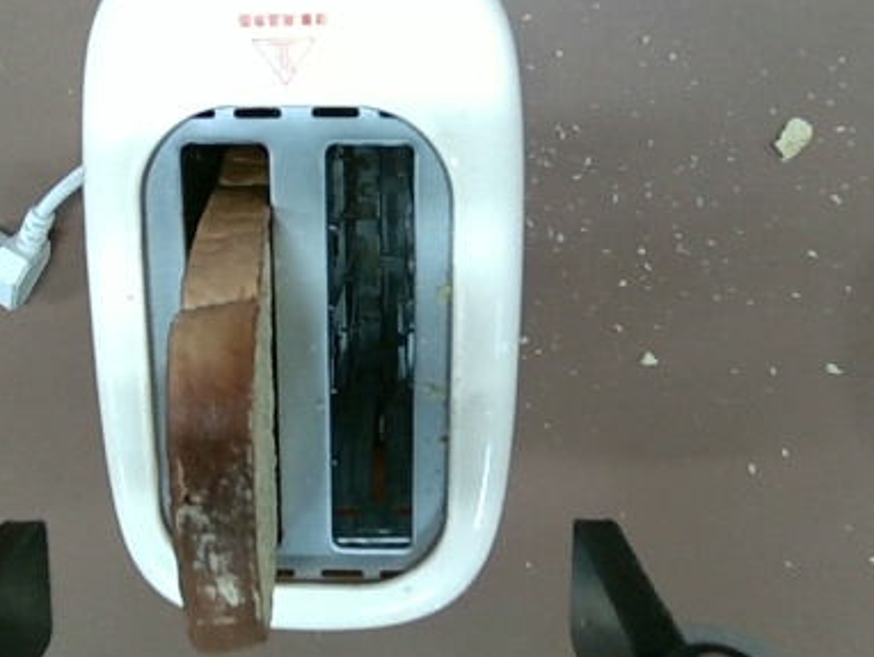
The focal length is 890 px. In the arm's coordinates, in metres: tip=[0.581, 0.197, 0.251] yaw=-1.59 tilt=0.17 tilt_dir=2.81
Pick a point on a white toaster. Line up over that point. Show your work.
White toaster: pixel (298, 104)
Spot straight below the gripper: (355, 313)
Gap right in the image ≈ -0.013 m
Gap up in the image ≈ 0.068 m
Image right, in the arm's axes = (cos(yaw), sin(yaw)) = (cos(-1.59), sin(-1.59)) = (-0.019, -1.000)
Image up, in the arm's axes = (-sin(yaw), cos(yaw)) = (1.000, -0.019)
Move = gap right × image right + gap up × image up = -0.013 × (-0.019, -1.000) + 0.068 × (1.000, -0.019) = (0.068, 0.012) m
Target = tip + move = (0.581, 0.197) + (0.068, 0.012) = (0.649, 0.209) m
Length of the move = √(0.068² + 0.012²) = 0.069 m
Already lined up (within 0.02 m)? 0.069 ≥ 0.02, so no
